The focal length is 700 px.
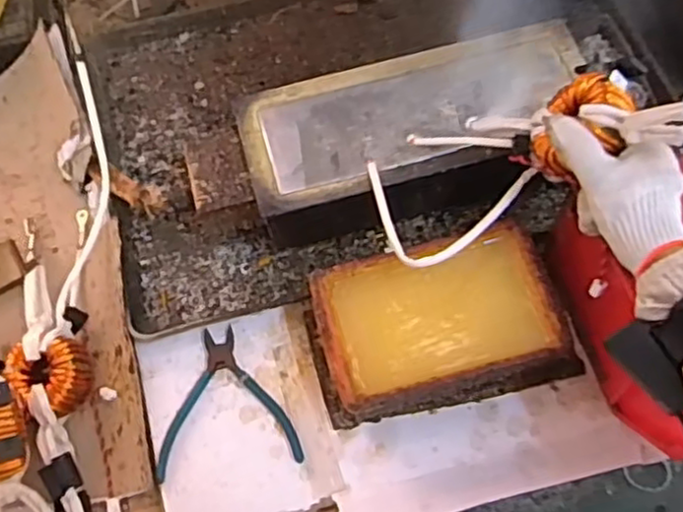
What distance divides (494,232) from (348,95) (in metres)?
0.20

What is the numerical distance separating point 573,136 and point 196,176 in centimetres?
34.6

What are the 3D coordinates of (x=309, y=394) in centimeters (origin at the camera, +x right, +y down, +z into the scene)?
(-2.9, 13.0, 63.6)

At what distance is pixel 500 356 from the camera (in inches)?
22.73

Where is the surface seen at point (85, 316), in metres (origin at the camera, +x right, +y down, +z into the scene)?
(-0.252, 0.062, 0.690)

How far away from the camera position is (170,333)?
66.6 centimetres

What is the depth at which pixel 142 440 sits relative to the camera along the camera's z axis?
626 millimetres

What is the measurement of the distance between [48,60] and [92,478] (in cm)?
43.7

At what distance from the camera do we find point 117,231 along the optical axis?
2.293 feet

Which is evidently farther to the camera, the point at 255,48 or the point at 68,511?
the point at 255,48

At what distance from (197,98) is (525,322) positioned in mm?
453

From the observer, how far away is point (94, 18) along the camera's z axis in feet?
2.96

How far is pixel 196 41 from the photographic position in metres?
0.85

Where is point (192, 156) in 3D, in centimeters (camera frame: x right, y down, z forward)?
(-14.2, -9.3, 68.0)

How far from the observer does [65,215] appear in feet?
2.54

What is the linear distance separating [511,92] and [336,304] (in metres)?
0.27

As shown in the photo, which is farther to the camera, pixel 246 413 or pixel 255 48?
pixel 255 48

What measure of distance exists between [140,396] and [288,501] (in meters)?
0.17

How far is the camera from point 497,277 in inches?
24.23

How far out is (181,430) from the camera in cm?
63.1
